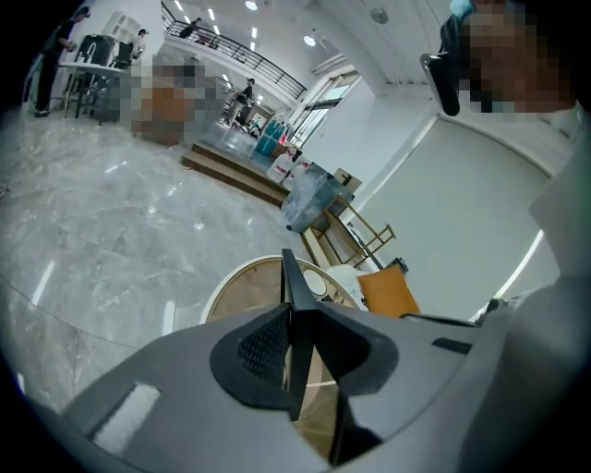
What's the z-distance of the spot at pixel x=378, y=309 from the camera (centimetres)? Maybe 87.3 centimetres.
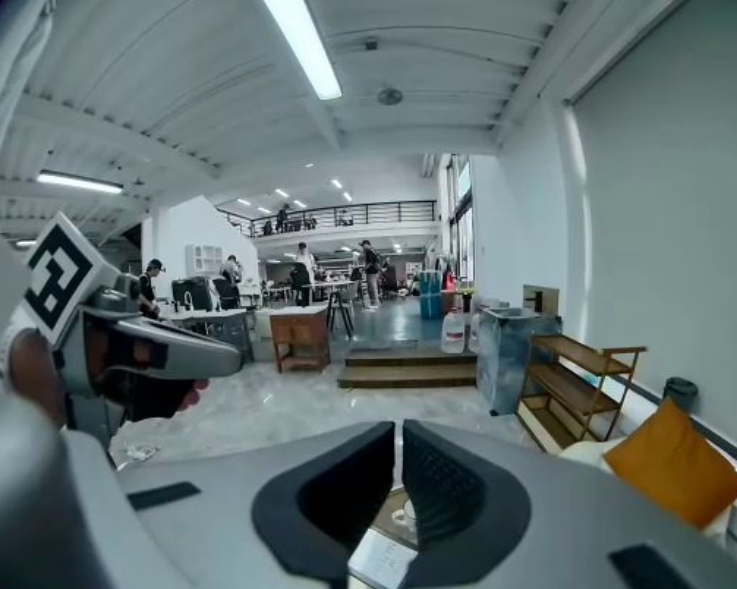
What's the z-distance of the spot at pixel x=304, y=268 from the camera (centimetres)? Maybe 380.2 centimetres.
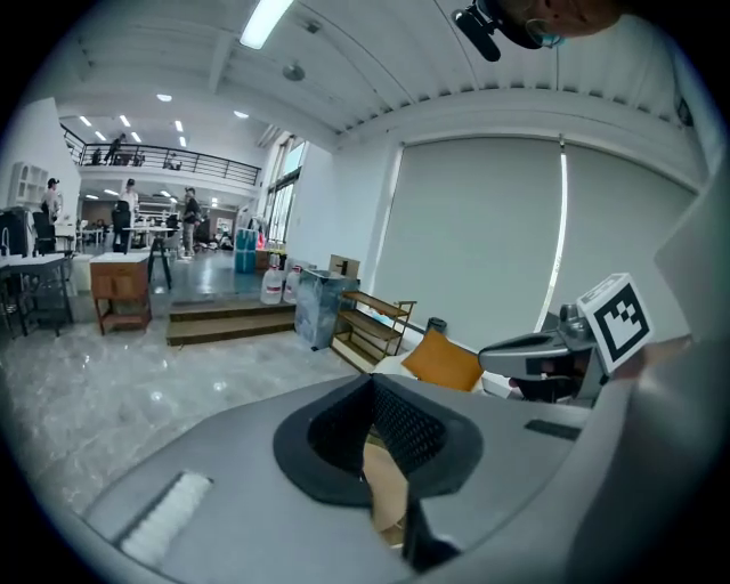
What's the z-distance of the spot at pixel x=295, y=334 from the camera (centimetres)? Maybe 195.3 centimetres.
